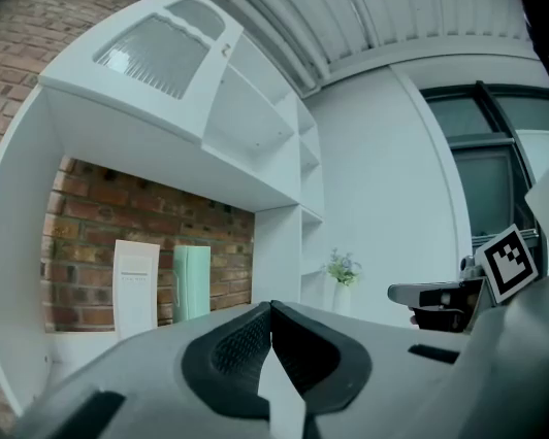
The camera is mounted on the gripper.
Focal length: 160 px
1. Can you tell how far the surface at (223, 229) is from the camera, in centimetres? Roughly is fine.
approx. 64 cm
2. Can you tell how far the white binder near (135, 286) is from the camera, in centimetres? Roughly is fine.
approx. 14 cm
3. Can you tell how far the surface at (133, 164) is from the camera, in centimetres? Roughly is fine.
approx. 28 cm
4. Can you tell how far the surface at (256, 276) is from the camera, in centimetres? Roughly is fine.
approx. 63 cm
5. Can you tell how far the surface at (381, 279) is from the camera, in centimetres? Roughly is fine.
approx. 79 cm
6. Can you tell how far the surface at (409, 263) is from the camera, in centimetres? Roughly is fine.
approx. 73 cm
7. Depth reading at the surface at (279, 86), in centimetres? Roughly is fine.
approx. 66 cm
